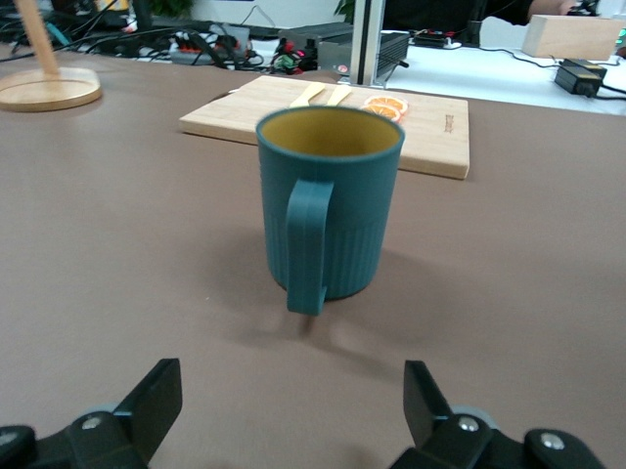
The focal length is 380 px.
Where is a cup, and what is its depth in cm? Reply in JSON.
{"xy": [334, 256], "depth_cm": 21.3}
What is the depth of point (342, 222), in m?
0.199
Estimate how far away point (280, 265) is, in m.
0.232
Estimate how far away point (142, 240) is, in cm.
27.7
